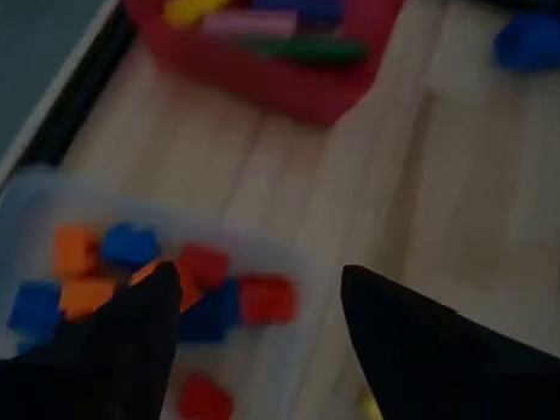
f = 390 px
(1) After releasing the orange block at <76, 262>, which way in the camera image should the wrist move to get to the red block at <202, 260>, left or right?
Solution: Right.
(2) If a zoomed-in crop is centered on the red block at <202, 260> and I want it on the orange block at <76, 262> instead, which way do I slide the crop, left or right?
Solution: Left.
